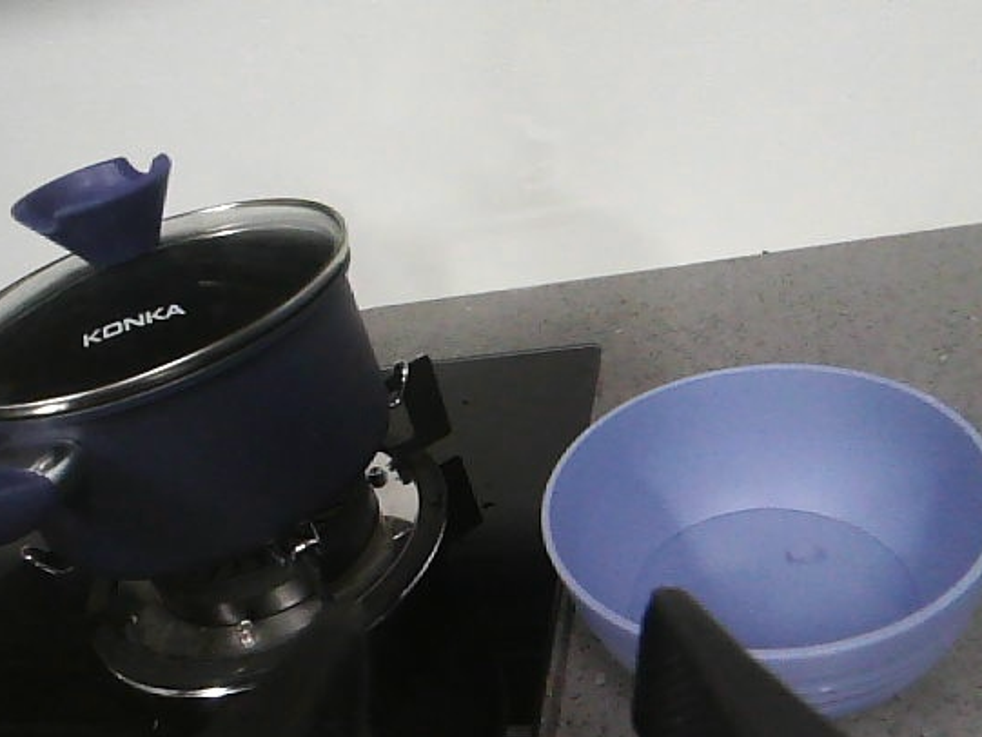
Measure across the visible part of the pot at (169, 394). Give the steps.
True size ≈ 16.7 cm
Opposite edges: (151, 574), (164, 156)
Apparent size = √((164 - 151)² + (574 - 156)²) = 418 px
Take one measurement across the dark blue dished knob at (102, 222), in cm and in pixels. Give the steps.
True size ≈ 4.3 cm
Opposite edges: (84, 167), (115, 262)
Apparent size = √((115 - 84)² + (262 - 167)²) = 100 px
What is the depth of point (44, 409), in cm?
30.3
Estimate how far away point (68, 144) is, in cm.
62.1
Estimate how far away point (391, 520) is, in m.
0.432
